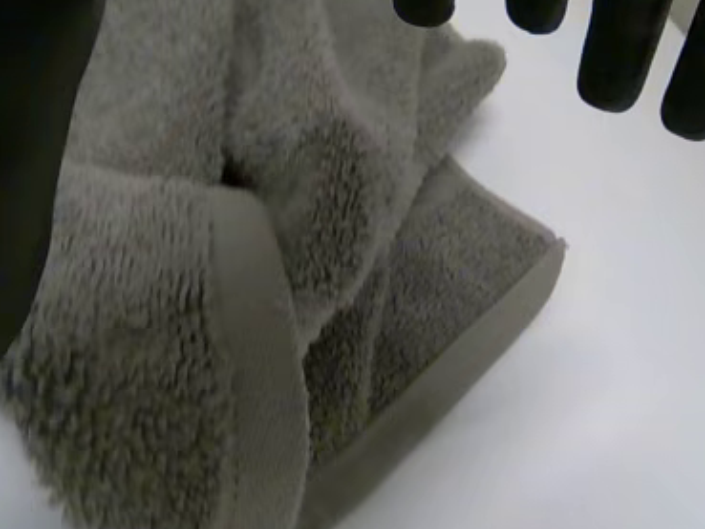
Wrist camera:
Prompt: camera to the spot at (591, 317) distance pls
Response: 386 mm

Prompt: What depth would a depth sensor at the camera report for the spot at (547, 197)?
Response: 429 mm

Prompt: Find the difference in distance from the camera, the spot at (551, 123) versus the spot at (572, 262).
Response: 66 mm

Prompt: Pick the nearer of the spot at (690, 304) and the spot at (698, 426).
Response: The spot at (698, 426)

Prompt: distance from camera to the spot at (696, 344)?
Response: 413 mm

